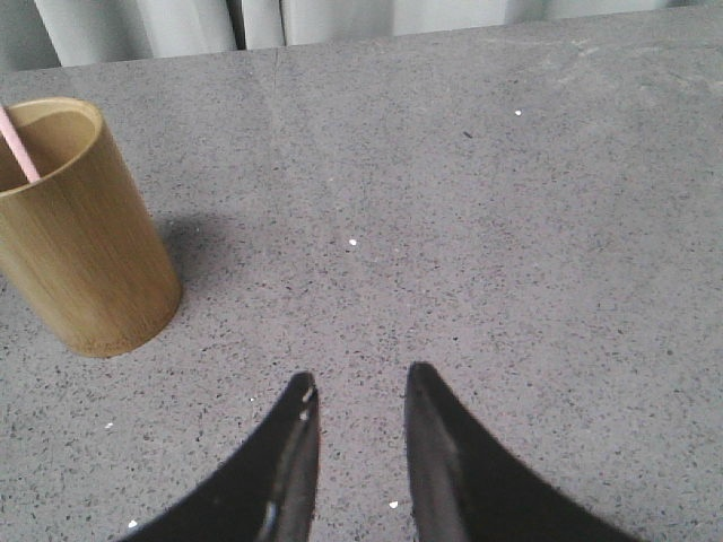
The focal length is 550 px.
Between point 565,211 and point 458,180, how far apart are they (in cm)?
8.1

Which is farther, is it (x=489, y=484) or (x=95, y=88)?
(x=95, y=88)

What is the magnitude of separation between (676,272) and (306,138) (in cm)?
29.6

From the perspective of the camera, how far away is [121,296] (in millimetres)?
307

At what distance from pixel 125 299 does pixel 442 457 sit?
0.271m

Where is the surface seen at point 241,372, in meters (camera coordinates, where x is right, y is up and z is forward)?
(-0.067, -0.066, 0.322)

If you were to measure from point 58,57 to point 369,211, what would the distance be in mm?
456

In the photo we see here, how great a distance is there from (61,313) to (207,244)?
117 millimetres

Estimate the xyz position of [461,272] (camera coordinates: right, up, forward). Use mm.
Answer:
(68, -10, 363)

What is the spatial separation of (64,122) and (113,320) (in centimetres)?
10.9

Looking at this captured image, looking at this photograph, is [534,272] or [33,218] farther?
[534,272]

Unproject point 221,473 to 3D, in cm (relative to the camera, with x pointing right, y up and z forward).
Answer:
(-1.8, -2.9, 7.6)

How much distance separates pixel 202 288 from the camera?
14.49 inches

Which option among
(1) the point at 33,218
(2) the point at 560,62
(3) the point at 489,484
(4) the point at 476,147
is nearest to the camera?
(3) the point at 489,484

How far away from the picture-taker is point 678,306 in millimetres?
333

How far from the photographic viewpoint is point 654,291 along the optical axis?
1.120 feet

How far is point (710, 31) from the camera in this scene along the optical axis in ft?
1.822

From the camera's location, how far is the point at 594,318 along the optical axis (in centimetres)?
33.1

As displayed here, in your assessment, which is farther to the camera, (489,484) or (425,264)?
(425,264)

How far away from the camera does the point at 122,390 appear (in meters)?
0.319

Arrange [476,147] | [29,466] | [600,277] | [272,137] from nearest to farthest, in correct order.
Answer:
[29,466] → [600,277] → [476,147] → [272,137]

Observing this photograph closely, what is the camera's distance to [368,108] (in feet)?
1.652

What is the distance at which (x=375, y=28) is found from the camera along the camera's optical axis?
0.615m
